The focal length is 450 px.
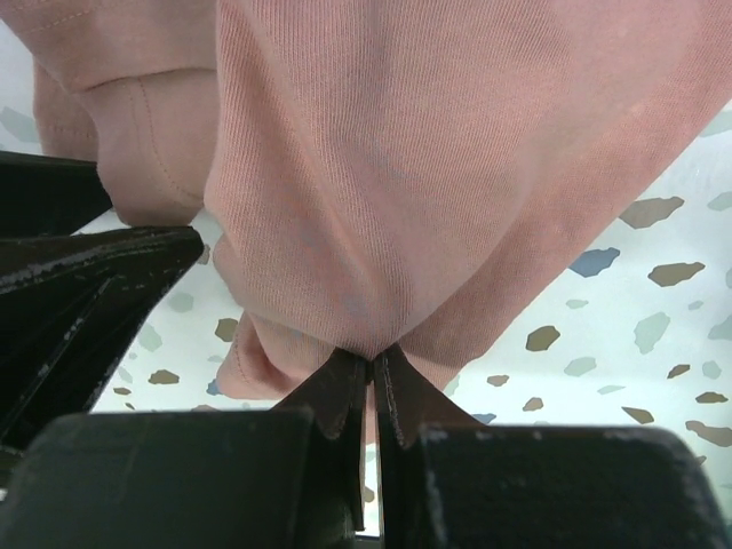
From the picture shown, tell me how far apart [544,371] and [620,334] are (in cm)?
3.6

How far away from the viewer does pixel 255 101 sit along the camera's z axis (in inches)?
4.02

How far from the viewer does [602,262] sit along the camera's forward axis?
175 mm

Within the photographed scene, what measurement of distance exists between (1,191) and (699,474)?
0.172 metres

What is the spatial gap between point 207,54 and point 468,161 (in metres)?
0.085

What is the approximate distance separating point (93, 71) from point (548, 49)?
0.438 feet

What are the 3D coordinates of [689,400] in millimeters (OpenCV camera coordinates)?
(147, 56, 209)

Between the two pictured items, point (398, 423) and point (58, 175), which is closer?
point (398, 423)

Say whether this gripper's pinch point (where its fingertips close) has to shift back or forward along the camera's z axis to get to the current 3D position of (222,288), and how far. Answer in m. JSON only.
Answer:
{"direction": "forward", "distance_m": 0.054}

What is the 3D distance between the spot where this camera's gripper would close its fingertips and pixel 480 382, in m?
0.091

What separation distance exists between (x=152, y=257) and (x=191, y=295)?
71 millimetres

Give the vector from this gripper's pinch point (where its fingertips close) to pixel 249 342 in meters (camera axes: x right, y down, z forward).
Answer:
(-0.040, 0.002, 0.001)

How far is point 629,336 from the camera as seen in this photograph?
19.3cm

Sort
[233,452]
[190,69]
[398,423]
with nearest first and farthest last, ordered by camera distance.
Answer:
[233,452] → [398,423] → [190,69]

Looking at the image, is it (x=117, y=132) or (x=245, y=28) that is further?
(x=117, y=132)

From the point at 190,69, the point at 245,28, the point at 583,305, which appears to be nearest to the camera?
the point at 245,28

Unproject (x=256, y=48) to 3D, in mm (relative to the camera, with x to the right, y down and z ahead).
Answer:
(-26, -52, 99)

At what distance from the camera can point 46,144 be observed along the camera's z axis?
165 millimetres

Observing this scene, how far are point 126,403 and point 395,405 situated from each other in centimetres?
23.3

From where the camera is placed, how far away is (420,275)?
11.4 centimetres

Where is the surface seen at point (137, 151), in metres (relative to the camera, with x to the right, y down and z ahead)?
(-0.077, -0.042, 0.145)

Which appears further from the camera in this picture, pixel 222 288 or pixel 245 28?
pixel 222 288

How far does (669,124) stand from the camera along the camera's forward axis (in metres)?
0.133

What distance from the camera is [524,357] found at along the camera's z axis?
0.205 meters

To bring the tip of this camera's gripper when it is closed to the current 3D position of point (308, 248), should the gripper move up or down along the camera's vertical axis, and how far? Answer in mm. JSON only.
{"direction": "up", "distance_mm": 26}

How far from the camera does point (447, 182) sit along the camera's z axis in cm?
11.2

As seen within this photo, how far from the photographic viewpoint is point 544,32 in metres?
0.104
